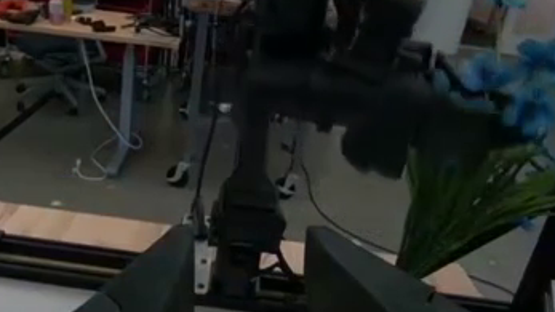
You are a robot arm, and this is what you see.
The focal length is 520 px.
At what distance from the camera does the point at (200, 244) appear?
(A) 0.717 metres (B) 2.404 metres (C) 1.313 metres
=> A
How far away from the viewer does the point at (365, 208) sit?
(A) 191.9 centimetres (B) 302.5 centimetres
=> B
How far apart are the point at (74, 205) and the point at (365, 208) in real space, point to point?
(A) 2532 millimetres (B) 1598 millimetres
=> B
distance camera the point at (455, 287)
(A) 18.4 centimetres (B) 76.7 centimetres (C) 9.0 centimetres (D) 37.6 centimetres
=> B
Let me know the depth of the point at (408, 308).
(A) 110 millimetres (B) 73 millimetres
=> B
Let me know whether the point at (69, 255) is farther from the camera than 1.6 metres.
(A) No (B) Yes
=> A
